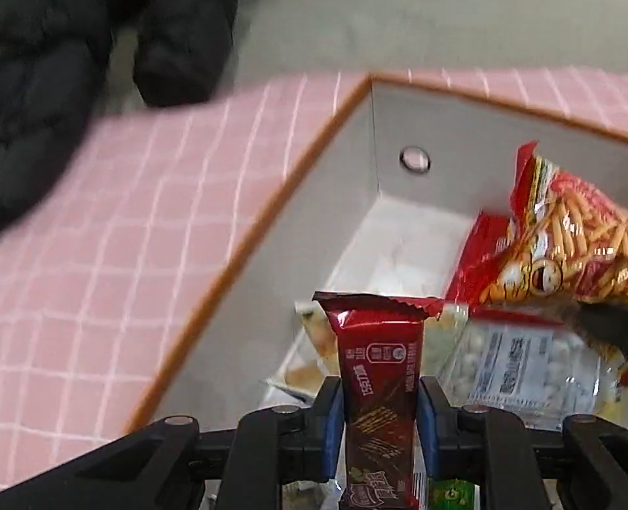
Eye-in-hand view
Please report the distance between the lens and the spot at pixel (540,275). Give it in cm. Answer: 14.6 centimeters
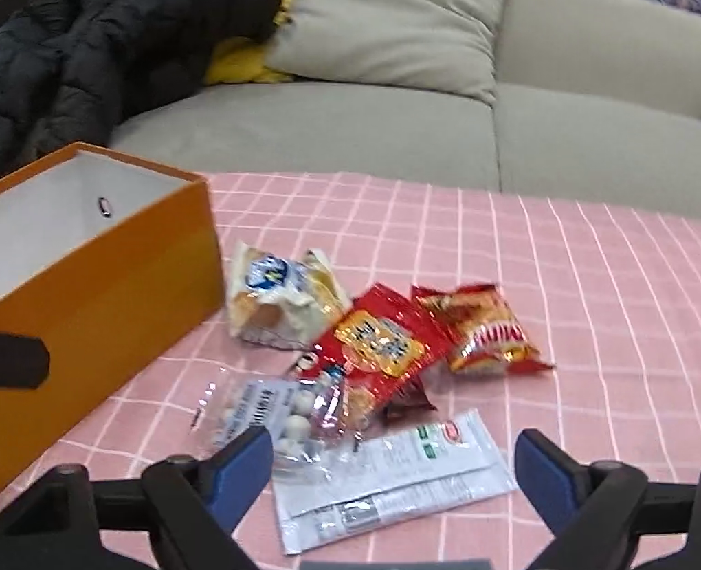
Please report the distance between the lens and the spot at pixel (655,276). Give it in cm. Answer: 45.4 centimeters
